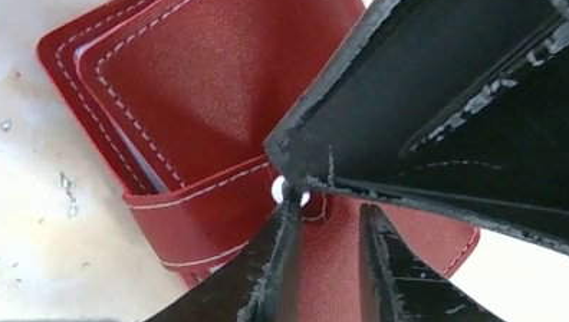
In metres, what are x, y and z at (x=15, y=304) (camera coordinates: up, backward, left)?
(-0.035, -0.160, 0.067)

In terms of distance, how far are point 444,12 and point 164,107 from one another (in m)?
0.067

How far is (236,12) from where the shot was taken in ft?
0.462

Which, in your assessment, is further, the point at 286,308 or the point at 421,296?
the point at 286,308

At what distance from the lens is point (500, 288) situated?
21.5cm

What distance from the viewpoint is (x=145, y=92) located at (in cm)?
13.7

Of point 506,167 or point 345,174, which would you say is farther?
point 345,174

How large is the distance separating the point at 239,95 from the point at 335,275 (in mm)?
52

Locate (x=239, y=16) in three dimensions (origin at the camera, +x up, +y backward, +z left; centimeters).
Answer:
(3.3, -14.1, 1.0)

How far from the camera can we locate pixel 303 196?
149mm

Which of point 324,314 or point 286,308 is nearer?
point 286,308

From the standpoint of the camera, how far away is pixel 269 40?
0.145m

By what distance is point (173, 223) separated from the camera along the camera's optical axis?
0.489ft

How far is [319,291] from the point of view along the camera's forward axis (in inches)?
6.21

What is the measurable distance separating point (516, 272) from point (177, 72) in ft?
0.472

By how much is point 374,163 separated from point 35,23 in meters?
0.087

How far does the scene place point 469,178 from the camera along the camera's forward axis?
114 mm

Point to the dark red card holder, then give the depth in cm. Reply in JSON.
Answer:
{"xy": [204, 76], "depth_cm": 14.1}
